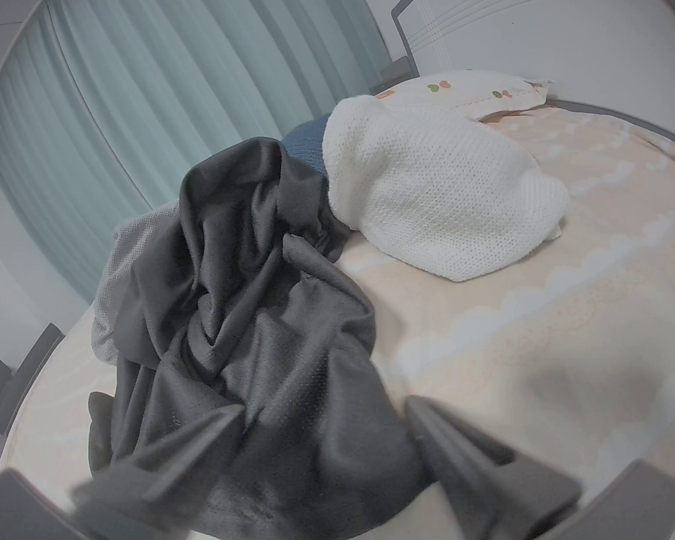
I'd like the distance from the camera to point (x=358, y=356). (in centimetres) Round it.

9 centimetres

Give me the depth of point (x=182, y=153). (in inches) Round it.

43 inches

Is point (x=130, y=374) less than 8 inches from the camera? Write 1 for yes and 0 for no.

1

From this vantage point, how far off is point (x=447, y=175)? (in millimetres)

108 millimetres

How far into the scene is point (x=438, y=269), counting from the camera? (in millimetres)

123 millimetres

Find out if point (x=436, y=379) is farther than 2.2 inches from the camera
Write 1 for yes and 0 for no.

1

